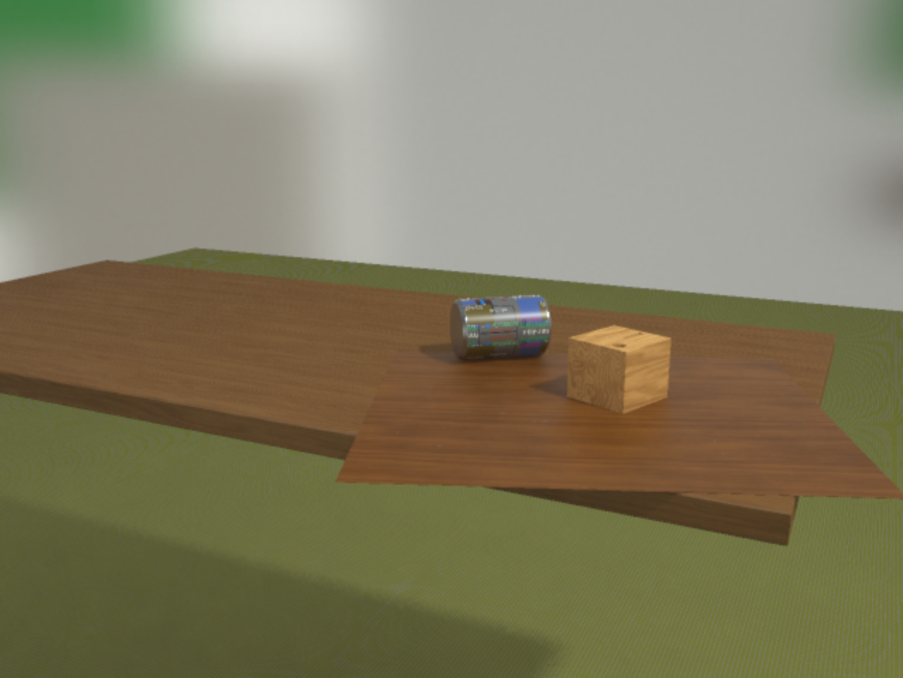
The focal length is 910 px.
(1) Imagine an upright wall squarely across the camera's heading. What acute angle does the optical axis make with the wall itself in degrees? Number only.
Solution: 75
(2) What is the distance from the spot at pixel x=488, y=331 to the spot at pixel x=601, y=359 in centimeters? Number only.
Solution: 18.2
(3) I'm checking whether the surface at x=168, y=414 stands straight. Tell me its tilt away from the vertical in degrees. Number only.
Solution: 0
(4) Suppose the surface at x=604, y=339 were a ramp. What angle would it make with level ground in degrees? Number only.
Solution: 2
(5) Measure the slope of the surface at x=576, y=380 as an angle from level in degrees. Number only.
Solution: 90
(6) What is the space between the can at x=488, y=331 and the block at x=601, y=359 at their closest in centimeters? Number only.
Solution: 10.0
